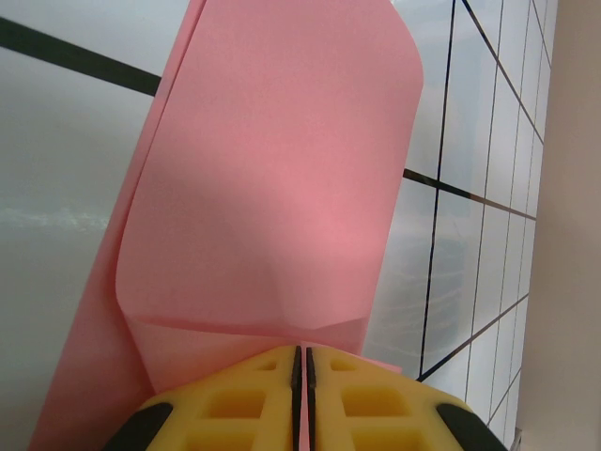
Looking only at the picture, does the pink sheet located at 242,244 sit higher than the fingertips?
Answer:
Yes.
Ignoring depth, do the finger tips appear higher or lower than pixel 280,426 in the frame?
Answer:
Higher.
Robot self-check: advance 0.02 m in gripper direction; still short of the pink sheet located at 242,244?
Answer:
No.
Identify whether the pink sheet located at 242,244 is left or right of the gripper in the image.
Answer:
left
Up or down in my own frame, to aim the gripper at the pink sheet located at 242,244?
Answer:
Up.
